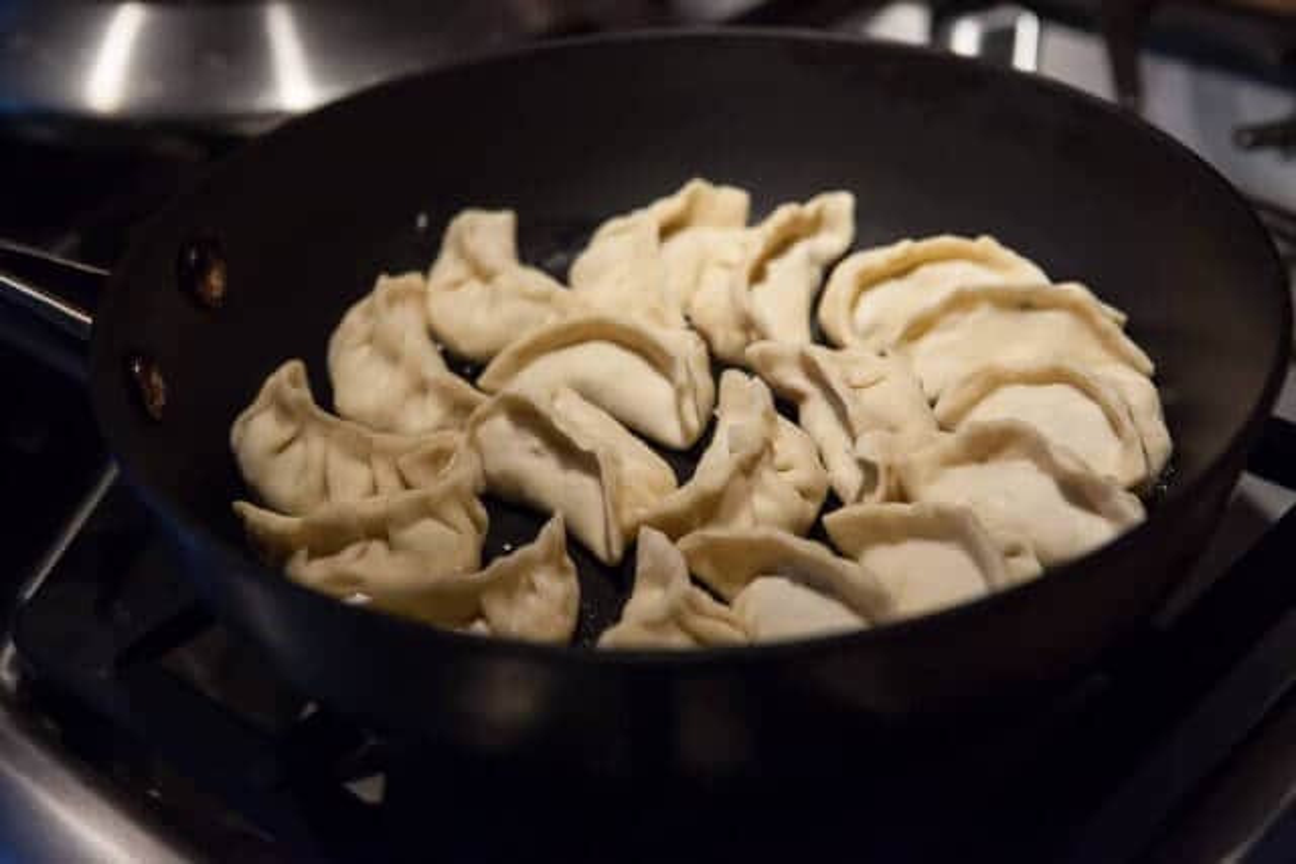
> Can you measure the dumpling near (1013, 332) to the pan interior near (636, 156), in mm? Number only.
134
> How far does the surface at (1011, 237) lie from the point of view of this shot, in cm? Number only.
62.9
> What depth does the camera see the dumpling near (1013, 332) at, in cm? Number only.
59.8
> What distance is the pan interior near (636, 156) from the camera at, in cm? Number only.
66.3
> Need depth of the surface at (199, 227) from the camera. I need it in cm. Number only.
58.7
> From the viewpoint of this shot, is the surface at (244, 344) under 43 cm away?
no
